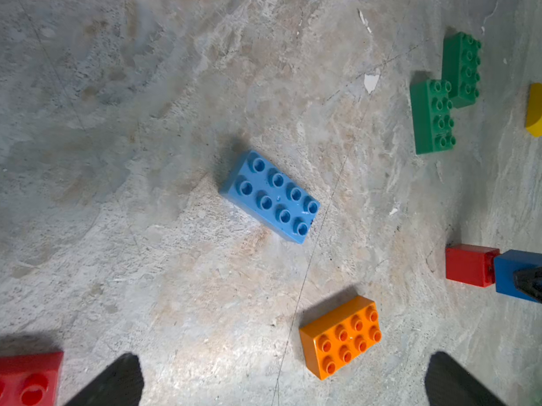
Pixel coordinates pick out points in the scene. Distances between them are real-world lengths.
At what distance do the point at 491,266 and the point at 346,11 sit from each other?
0.262m

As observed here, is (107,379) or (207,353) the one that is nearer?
(107,379)

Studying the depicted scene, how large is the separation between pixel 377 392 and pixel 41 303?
267 mm

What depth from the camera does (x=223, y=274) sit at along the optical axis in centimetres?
20.0

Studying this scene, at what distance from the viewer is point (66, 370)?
162 millimetres

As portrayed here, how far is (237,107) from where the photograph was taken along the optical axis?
20.2 centimetres

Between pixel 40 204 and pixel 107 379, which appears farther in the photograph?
pixel 40 204

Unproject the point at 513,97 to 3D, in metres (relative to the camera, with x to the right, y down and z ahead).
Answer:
(0.323, -0.132, 0.376)

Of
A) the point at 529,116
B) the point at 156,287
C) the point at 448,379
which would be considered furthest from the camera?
the point at 529,116

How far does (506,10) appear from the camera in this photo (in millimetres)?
365

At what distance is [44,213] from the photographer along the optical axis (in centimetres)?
15.7

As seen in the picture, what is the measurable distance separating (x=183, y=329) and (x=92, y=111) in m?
0.130

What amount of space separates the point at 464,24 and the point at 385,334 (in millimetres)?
331

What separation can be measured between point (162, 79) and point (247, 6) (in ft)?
0.261

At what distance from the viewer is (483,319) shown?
0.348 meters

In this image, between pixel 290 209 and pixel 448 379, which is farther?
pixel 290 209

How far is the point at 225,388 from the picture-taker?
202mm

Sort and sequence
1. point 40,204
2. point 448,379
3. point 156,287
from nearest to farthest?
1. point 448,379
2. point 40,204
3. point 156,287

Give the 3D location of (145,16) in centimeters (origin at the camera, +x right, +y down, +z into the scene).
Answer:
(-7.4, -10.3, 17.6)

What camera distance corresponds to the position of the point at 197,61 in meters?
0.189

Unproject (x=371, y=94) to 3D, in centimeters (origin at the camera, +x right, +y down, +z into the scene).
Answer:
(9.0, -9.1, 25.9)

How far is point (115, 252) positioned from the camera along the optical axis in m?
0.171

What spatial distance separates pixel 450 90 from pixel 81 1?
1.047ft
